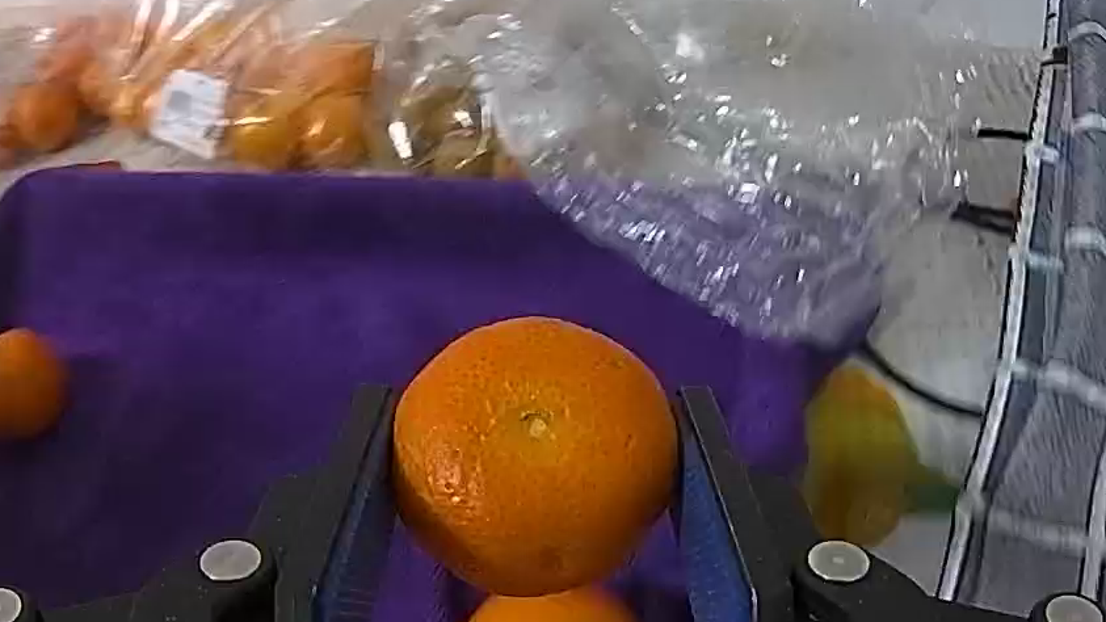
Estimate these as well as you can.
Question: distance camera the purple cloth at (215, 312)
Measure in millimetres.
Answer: 293 mm

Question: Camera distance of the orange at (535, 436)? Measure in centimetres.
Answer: 9.7 cm

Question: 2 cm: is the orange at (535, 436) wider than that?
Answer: yes

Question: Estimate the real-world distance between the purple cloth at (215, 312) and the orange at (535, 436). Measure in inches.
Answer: 9.1 in

